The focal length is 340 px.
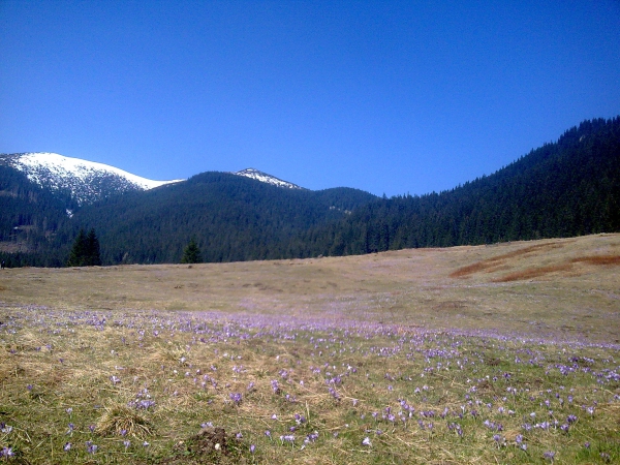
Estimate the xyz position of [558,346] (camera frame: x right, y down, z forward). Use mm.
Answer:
(8693, 3994, 11938)

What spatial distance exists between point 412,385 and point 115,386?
19.1 feet

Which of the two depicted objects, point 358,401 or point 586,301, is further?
point 586,301

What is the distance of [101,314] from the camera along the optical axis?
14562 millimetres

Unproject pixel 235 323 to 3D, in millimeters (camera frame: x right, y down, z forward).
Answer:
(-3118, 3806, 14203)

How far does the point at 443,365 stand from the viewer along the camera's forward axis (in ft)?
29.2

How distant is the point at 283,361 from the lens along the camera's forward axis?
333 inches

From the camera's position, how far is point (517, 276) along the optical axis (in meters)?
40.3

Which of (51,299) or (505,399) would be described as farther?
(51,299)

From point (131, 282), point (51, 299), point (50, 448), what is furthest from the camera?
point (131, 282)

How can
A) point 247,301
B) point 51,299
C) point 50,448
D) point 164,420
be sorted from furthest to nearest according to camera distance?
point 247,301
point 51,299
point 164,420
point 50,448

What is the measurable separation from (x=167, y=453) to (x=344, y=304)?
86.0ft

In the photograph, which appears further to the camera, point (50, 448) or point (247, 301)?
point (247, 301)

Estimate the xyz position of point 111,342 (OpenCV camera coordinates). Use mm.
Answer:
(-4808, 2660, 8250)

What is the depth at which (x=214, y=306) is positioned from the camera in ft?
88.2

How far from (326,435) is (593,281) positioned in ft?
117

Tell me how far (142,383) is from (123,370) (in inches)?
28.3

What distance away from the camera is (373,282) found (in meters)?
47.0

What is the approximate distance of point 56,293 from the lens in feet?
92.3

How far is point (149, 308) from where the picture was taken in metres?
22.4

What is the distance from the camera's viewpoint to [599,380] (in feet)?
25.1

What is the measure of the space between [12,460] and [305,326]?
1236 centimetres

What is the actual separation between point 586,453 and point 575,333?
17129 millimetres
